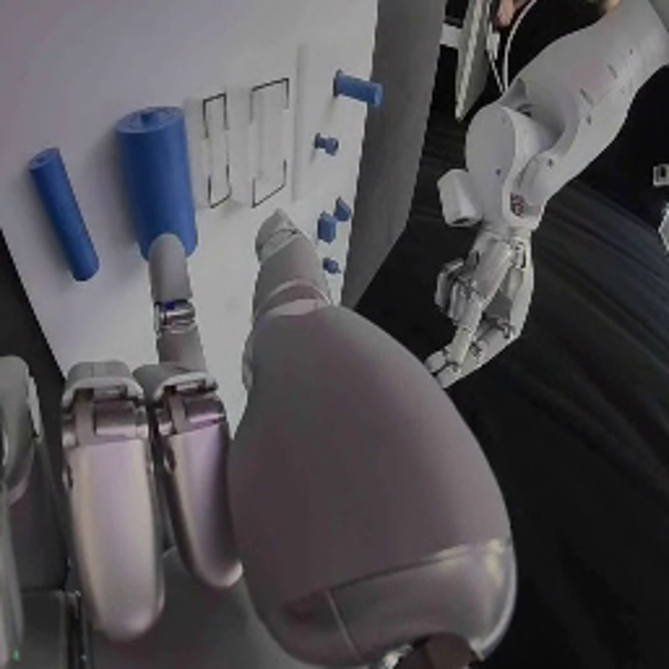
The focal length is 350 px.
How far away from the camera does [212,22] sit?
0.157 m

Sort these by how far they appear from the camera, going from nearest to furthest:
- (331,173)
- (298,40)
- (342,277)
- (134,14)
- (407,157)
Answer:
(134,14) < (298,40) < (331,173) < (342,277) < (407,157)

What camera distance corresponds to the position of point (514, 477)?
852 millimetres

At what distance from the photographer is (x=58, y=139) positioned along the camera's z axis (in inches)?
4.20

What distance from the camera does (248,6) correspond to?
17.5 centimetres

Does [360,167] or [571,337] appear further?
[571,337]

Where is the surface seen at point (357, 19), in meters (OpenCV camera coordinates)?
(0.034, -0.249, 0.300)

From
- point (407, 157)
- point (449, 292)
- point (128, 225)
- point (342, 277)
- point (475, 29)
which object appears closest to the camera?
point (128, 225)

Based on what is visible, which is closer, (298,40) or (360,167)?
(298,40)

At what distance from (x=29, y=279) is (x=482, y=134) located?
1.345ft

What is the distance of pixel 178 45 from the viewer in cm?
14.4

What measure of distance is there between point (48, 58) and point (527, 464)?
3.516 ft

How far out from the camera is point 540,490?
0.829 m

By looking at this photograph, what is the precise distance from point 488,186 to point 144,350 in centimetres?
35.7

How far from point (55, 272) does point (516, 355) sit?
120.7 cm

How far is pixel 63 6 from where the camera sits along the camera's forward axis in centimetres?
8.6

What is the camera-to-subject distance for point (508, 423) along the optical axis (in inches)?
37.32

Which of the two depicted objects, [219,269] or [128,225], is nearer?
[128,225]

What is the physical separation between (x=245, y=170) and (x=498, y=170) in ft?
0.873

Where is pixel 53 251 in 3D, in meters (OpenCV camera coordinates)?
(-0.124, -0.031, 0.121)

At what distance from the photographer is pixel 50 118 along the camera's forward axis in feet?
0.327

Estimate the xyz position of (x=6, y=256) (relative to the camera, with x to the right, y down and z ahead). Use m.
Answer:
(-0.134, -0.027, 0.102)

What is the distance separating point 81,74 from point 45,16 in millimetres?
26
